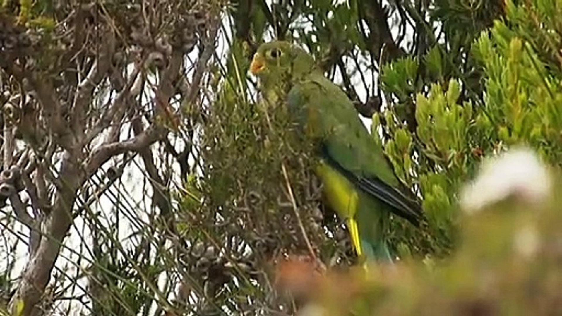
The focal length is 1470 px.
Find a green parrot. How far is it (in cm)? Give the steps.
Position in the image: (337, 147)
Edges: (272, 43), (390, 260)
Apparent span = √((390 − 272)² + (260 − 43)²) = 247 px
Real span ≈ 19.2 cm
Distance from the camera = focal length × real span / apparent span = 1470 × 19.2 / 247 = 114.3 cm
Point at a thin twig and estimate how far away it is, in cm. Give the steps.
Position in the image: (296, 212)
Edges: (281, 164), (315, 261)
Apparent span = √((315 − 281)² + (261 − 164)²) = 103 px
Real span ≈ 6.2 cm
Distance from the camera = focal length × real span / apparent span = 1470 × 6.2 / 103 = 88.5 cm
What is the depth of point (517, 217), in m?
0.560
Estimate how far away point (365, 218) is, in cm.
115.4
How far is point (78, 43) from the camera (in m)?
0.975
